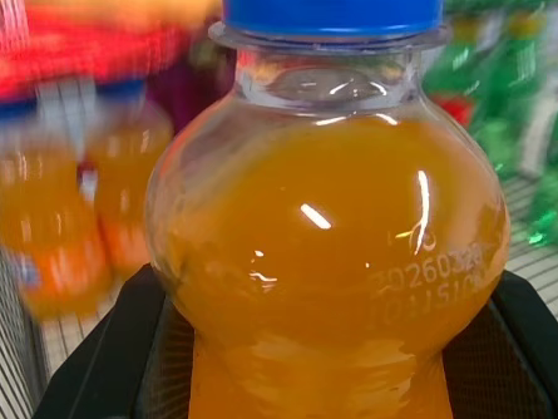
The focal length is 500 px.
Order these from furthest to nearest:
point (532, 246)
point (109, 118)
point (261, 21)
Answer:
point (532, 246) → point (109, 118) → point (261, 21)

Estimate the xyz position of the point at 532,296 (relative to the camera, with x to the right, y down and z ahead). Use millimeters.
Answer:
(39, 13, 76)

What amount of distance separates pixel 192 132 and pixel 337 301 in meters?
0.03

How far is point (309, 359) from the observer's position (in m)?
0.07

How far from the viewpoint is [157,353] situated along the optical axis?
6.6cm

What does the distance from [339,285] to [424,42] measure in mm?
33

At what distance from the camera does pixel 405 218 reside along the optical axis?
65 mm

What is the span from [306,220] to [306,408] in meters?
0.03

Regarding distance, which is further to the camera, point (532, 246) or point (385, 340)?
point (532, 246)

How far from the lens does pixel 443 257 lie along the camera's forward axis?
6.6 centimetres

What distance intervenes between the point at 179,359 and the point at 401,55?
54mm

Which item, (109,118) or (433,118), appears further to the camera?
(109,118)

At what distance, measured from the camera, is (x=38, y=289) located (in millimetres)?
333

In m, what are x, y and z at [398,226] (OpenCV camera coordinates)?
(0.015, 0.002, 0.064)

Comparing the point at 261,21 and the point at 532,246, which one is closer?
the point at 261,21

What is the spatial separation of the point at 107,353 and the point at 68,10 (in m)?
0.12

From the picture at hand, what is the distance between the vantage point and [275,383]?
0.07 m

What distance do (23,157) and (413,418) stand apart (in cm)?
29.2

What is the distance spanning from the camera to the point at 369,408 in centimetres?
7.5

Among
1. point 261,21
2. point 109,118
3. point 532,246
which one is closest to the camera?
point 261,21

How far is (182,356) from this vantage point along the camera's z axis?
0.249 feet

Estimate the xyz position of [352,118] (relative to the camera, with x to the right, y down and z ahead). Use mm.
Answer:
(10, -12, 67)

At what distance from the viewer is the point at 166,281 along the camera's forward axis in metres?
0.07
